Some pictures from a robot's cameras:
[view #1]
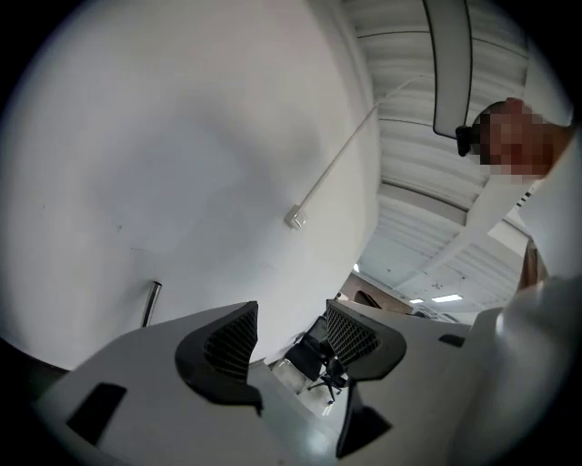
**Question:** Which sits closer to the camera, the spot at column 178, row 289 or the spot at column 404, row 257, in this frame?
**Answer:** spot at column 178, row 289

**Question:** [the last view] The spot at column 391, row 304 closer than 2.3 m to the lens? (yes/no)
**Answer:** No

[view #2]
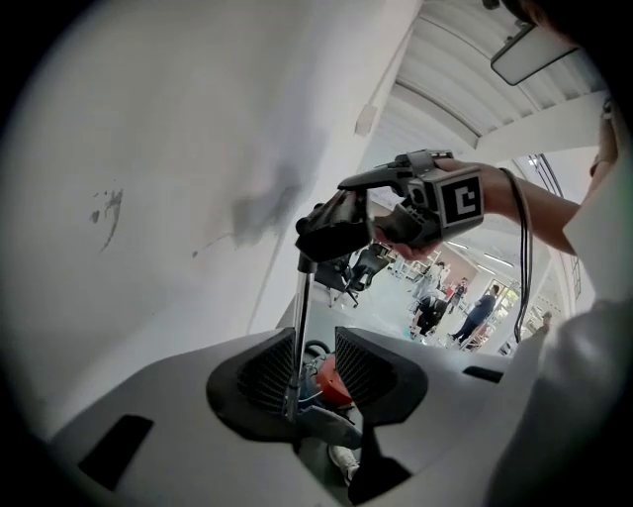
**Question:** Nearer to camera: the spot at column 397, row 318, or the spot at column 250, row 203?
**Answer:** spot at column 250, row 203

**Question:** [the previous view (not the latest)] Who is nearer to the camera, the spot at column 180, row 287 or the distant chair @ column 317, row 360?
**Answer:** spot at column 180, row 287

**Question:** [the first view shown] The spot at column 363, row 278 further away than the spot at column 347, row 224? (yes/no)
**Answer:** Yes

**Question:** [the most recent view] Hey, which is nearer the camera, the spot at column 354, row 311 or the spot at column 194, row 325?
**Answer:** spot at column 194, row 325

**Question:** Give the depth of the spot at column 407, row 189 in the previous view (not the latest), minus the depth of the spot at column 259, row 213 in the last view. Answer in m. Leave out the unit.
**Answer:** 1.21

